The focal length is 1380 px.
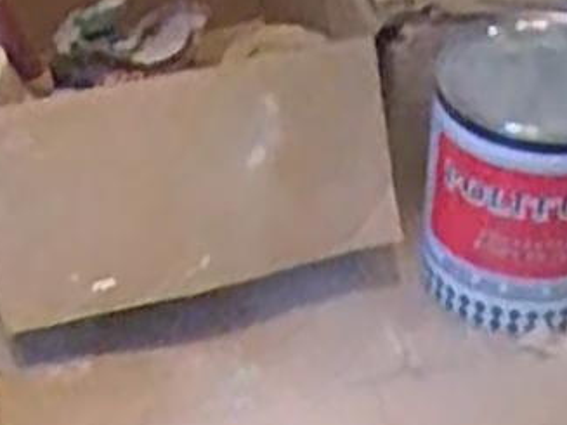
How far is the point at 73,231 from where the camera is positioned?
3.435ft

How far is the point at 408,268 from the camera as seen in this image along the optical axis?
115.8 centimetres

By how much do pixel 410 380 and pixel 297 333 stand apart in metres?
0.10

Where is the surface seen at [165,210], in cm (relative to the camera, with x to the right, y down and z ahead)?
(-9.1, -0.1, 106.5)

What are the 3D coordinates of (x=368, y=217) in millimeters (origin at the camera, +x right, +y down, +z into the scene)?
(69, 4, 1134)

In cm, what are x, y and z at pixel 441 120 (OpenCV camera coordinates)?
(11.9, -7.0, 106.4)

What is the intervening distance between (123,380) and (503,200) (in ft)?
1.08

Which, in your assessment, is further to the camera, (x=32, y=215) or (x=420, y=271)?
(x=420, y=271)

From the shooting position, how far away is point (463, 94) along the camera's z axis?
106.7cm

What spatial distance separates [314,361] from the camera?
1119mm

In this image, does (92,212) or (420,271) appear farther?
(420,271)

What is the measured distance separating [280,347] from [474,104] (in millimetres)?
249

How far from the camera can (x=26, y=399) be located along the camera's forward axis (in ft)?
3.61

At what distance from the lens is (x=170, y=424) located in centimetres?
106.7

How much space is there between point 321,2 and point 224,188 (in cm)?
48.6

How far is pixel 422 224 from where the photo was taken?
114.5 cm

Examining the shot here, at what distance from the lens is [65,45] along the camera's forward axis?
1297mm

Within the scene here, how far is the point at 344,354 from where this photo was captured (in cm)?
112.2

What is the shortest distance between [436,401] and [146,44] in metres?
0.45

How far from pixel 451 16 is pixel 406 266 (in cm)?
20.8
